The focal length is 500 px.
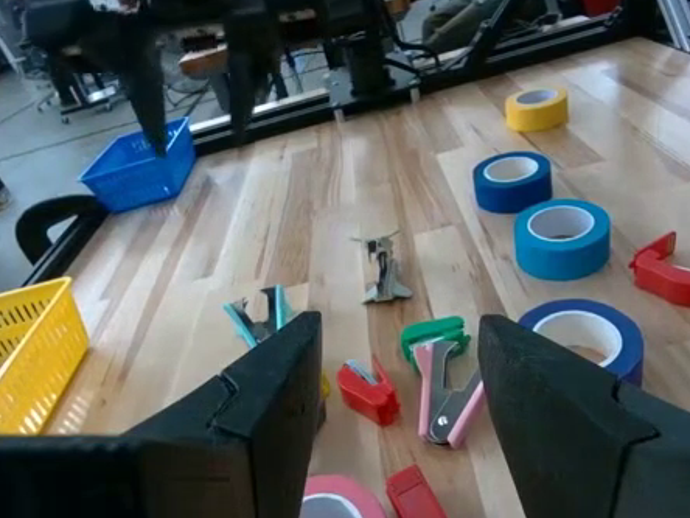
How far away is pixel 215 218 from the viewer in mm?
546

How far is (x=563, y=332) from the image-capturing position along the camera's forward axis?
0.876ft

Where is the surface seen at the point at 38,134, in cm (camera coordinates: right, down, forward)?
(-291.3, -118.2, 481.6)

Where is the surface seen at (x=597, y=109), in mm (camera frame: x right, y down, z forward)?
(263, -155, 514)

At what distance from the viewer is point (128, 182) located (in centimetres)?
58.3

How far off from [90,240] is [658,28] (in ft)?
2.483

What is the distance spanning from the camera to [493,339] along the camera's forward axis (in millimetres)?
95

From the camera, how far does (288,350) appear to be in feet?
0.279

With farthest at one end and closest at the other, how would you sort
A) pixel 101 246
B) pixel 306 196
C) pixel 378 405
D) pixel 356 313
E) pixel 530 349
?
1. pixel 101 246
2. pixel 306 196
3. pixel 356 313
4. pixel 378 405
5. pixel 530 349

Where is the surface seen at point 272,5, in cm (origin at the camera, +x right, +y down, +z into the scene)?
(-4.4, -15.5, 30.8)

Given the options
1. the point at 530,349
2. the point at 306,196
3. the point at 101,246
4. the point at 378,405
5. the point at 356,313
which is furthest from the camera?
the point at 101,246

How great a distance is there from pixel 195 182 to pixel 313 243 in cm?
27.7

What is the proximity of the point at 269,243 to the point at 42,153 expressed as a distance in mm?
4616

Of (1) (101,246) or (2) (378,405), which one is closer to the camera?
(2) (378,405)

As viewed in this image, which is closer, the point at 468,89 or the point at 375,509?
the point at 375,509

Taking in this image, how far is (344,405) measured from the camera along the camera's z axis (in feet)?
0.945

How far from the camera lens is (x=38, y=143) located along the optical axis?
4549 mm

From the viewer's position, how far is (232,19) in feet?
1.002

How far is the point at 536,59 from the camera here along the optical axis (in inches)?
26.77

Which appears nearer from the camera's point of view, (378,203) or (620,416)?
(620,416)

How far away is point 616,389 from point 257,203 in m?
0.506

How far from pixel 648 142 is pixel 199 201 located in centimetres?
47.1

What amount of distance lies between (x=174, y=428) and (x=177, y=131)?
0.622 meters
